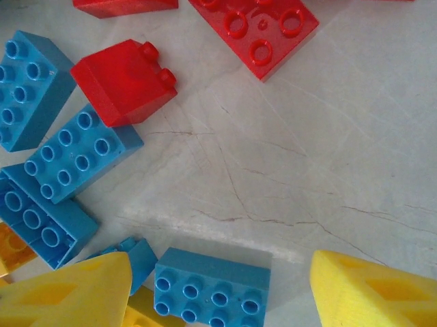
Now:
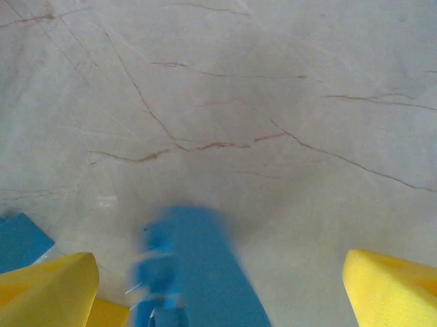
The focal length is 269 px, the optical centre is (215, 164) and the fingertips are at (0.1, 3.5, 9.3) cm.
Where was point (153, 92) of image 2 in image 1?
[240, 184]
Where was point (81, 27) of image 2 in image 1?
[206, 142]
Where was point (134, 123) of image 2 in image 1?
[224, 198]
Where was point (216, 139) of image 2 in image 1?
[273, 218]
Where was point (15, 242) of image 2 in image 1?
[141, 259]
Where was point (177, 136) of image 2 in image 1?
[249, 211]
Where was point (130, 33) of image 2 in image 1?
[234, 151]
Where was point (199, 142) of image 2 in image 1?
[262, 217]
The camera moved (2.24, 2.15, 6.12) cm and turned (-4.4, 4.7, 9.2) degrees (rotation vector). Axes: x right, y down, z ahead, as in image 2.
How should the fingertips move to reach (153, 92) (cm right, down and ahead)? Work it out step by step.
In image 1: (240, 184)
Lens distortion: small
Corrected for the turn = (240, 184) rotated by (4.4, -4.7, -9.2) degrees = (219, 161)
Parallax in y = 161 - 92 = 69 px
Pixels from centre = 161 - 164 = -3 px
Depth = (focal length * move down - pixels from centre * move ahead) / parallax = (269 * 2.15 - (-3) * 6.12) / 69 = (578.35 - (-18.36)) / 69 = 596.71 / 69 = 8.6 cm
Right of the camera = (x - centre x) * depth / focal length = (153 - 215) * 8.6 / 269 = -2.0 cm
Down from the camera = (y - centre y) * depth / focal length = (92 - 164) * 8.6 / 269 = -2.3 cm
Offset = (right, down, depth) - fingertips = (-2.0, -2.3, 8.6) - (0.1, 3.5, 9.3) = (-2.1, -5.8, -0.7) cm
Would closing now pinch that exact spot? no
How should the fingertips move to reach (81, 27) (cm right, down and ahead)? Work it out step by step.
In image 1: (206, 142)
Lens distortion: small
Corrected for the turn = (206, 142) rotated by (4.4, -4.7, -9.2) degrees = (179, 124)
Parallax in x = 179 - 81 = 98 px
Pixels from centre = 179 - 215 = -36 px
Depth = (focal length * move right - pixels from centre * move ahead) / parallax = (269 * 2.24 - (-36) * 6.12) / 98 = (602.56 - (-220.32)) / 98 = 822.88 / 98 = 8.4 cm
Right of the camera = (x - centre x) * depth / focal length = (81 - 215) * 8.4 / 269 = -4.2 cm
Down from the camera = (y - centre y) * depth / focal length = (27 - 164) * 8.4 / 269 = -4.3 cm
Offset = (right, down, depth) - fingertips = (-4.2, -4.3, 8.4) - (0.1, 3.5, 9.3) = (-4.3, -7.8, -0.9) cm
Would closing now pinch that exact spot? no
